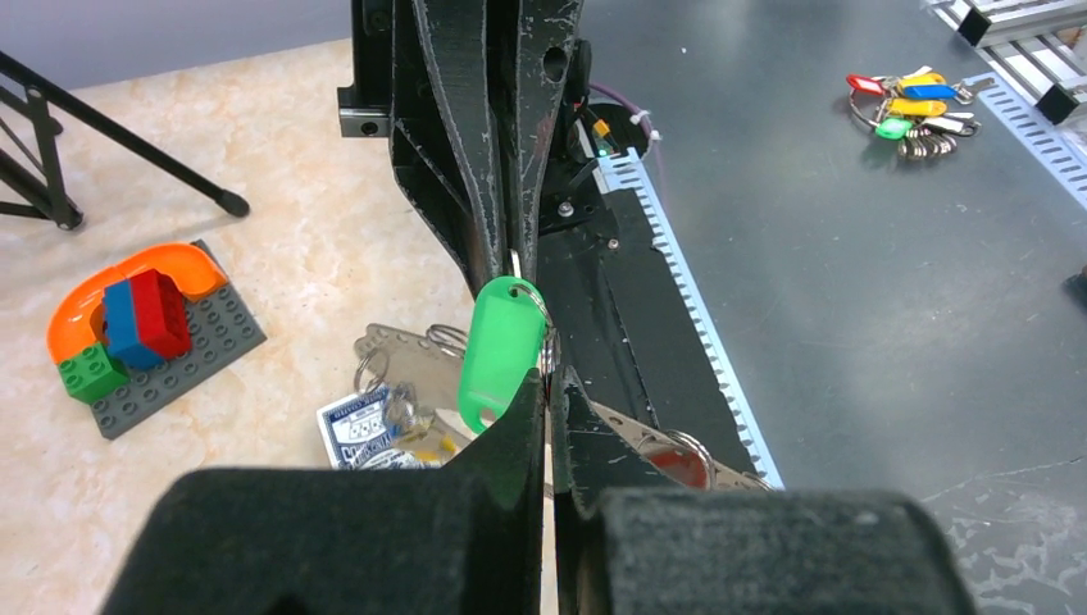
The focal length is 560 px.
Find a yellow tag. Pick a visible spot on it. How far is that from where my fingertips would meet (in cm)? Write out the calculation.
Where the fingertips would meet: at (552, 379), depth ≈ 14.9 cm
Yellow tag: at (904, 108), depth ≈ 51.3 cm
Forward = object depth − fingertip depth = 51.3 − 14.9 = 36.4 cm
Right of the fingertips ≈ 32.9 cm
Down from the fingertips ≈ -20.6 cm
Distance = √(forward² + right² + down²) = √(36.4² + 32.9² + (-20.6)²) = 53.2 cm
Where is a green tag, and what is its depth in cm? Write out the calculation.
Position in the image: (508, 332)
Opposite edges: (491, 413), (518, 278)
Apparent span = √((518 − 491)² + (413 − 278)²) = 138 px
Actual span ≈ 4.0 cm
Distance = focal length × actual span / apparent span = 560 × 4.0 / 138 = 16.2 cm
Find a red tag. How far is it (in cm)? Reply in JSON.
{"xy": [862, 83], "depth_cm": 53.2}
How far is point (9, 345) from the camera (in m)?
0.449
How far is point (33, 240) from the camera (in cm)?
50.5
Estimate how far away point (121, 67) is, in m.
0.634
